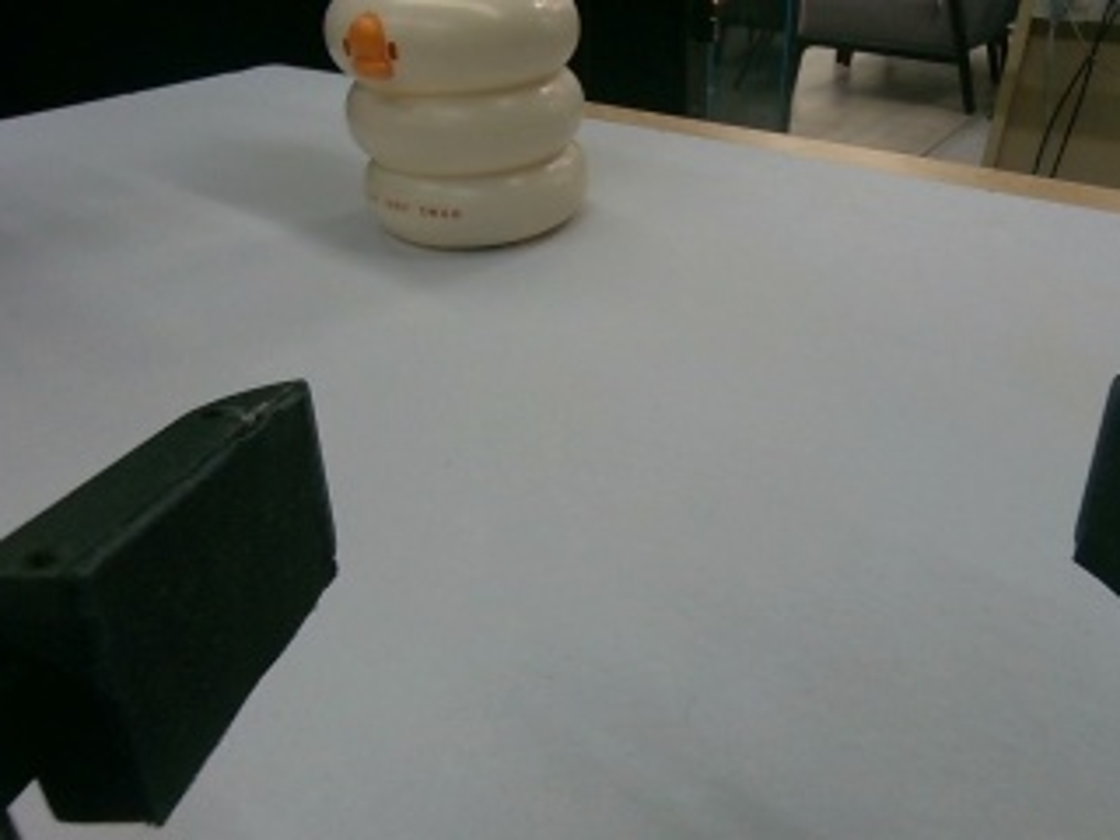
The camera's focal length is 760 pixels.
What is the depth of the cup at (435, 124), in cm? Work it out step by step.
Physical size ≈ 9.6 cm
Edge pixels: (348, 124), (579, 124)
Size in the image = 579 - 348 = 231 px
Depth = focal length · physical size / size in the image = 760 · 9.6 / 231 = 31.6 cm
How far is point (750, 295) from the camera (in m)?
0.302
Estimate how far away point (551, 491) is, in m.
0.209
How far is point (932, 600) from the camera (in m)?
0.176
